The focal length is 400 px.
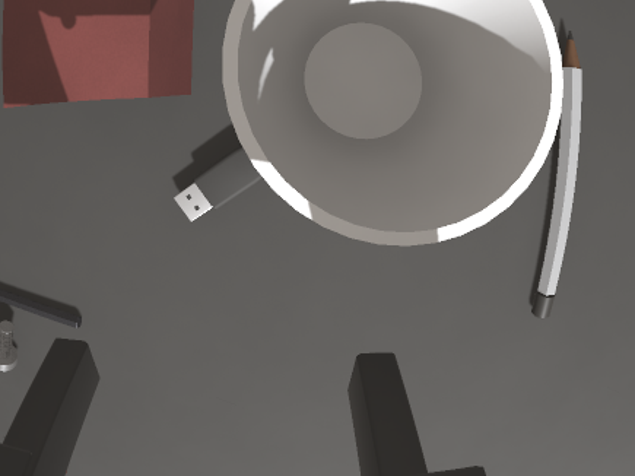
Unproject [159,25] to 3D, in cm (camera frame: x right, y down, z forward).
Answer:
(-4.5, -6.5, 10.3)

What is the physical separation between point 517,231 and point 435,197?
91mm

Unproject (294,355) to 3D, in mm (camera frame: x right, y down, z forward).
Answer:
(-10, 55, 185)

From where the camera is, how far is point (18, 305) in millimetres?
172

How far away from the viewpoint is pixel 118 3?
0.306 ft

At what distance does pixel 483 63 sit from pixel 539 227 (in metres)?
0.095

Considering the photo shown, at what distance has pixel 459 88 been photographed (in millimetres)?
112

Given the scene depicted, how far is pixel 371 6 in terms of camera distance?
114 millimetres

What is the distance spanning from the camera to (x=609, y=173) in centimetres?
15.2

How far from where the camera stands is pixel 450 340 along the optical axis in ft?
0.597

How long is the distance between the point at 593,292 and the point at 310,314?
5.73 inches

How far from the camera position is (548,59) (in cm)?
7.0

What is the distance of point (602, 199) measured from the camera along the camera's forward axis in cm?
15.7
